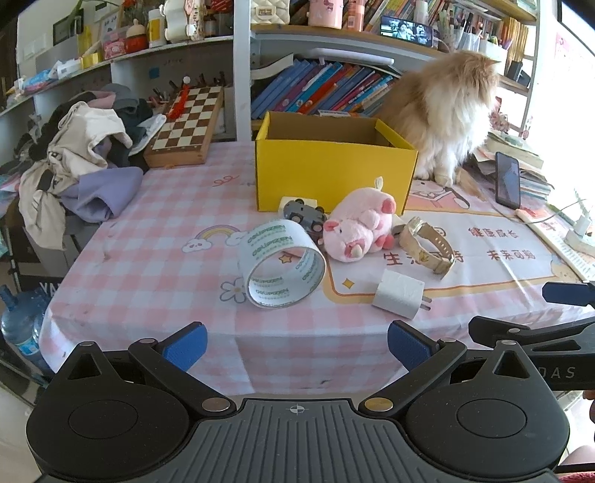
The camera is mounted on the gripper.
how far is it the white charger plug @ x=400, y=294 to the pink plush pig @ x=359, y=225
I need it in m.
0.095 m

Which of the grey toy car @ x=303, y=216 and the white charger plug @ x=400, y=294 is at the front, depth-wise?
The white charger plug

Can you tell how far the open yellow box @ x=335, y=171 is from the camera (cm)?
38.6 cm

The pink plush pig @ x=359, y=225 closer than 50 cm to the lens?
Yes

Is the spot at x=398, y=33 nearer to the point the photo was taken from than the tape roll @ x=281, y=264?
No

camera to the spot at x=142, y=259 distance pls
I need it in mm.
333 mm

